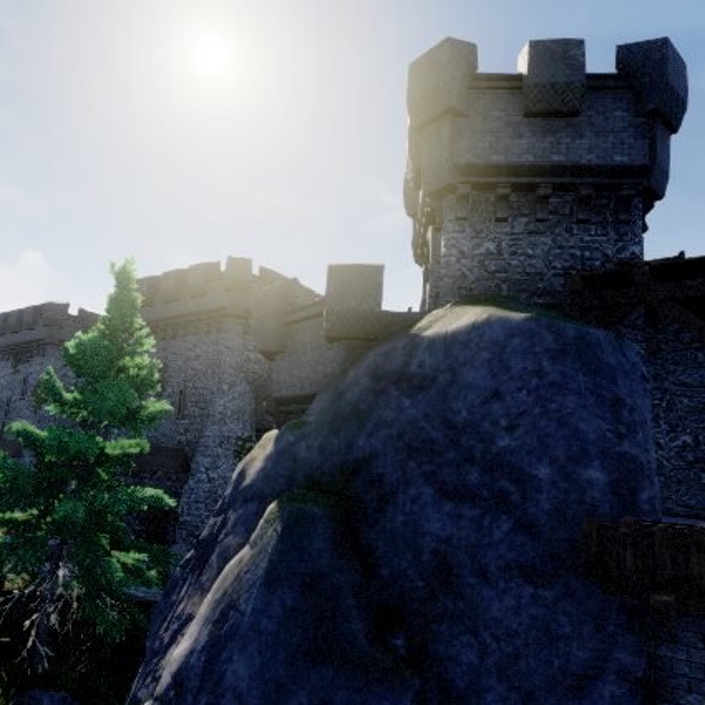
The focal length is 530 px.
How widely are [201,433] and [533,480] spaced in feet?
77.3

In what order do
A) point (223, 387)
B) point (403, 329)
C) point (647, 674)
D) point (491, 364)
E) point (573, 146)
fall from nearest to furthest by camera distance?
point (647, 674) → point (491, 364) → point (403, 329) → point (573, 146) → point (223, 387)

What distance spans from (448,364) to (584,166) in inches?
273

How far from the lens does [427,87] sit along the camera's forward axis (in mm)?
14262

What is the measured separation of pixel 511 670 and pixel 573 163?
38.3ft

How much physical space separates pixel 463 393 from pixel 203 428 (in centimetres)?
2199

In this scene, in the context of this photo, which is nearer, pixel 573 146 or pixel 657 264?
pixel 657 264

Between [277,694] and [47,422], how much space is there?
38799 mm

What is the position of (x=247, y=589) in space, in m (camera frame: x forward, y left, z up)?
(8.09, 1.66, -3.77)

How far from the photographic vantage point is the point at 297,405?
14651 millimetres

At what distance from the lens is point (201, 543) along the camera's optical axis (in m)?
11.7

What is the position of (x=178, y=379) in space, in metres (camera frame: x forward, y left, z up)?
(31.16, 10.36, -1.65)

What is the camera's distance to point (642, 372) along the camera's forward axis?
33.2 ft

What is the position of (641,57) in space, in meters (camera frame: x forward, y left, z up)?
(14.16, -7.21, 7.33)

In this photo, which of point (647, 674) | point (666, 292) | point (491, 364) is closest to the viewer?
point (647, 674)

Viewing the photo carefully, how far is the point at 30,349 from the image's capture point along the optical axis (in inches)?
1645

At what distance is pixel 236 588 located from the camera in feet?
27.4

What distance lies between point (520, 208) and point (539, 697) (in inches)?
441

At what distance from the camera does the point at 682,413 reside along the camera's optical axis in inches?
532

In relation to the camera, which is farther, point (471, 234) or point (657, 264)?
point (471, 234)

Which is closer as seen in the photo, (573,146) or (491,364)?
(491,364)

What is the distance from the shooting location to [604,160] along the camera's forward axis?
45.2ft

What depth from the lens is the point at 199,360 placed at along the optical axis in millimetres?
30420
